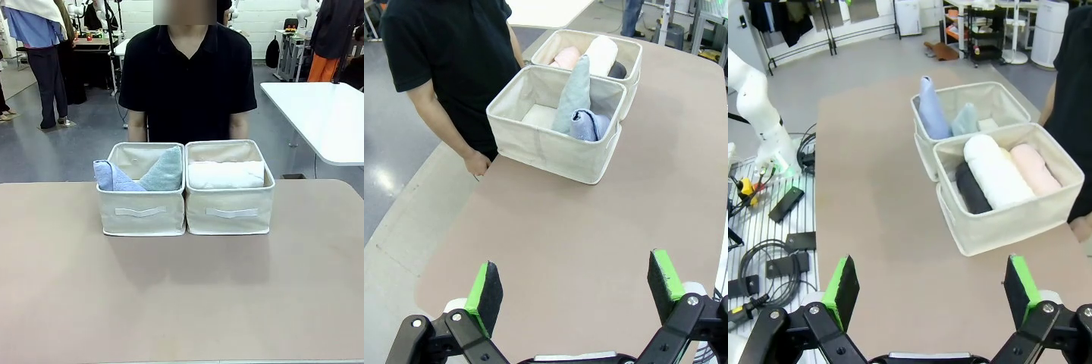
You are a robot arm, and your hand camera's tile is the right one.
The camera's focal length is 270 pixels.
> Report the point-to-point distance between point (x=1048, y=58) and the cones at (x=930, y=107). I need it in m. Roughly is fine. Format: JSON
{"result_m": 2.9}
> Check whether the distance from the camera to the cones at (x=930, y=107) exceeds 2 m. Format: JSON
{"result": false}
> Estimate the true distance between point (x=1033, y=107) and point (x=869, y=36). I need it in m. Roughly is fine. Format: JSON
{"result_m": 2.9}
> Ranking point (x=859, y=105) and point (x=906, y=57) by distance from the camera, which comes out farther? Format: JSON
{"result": "point (x=906, y=57)"}
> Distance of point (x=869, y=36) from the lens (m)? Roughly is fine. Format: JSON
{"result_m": 4.0}
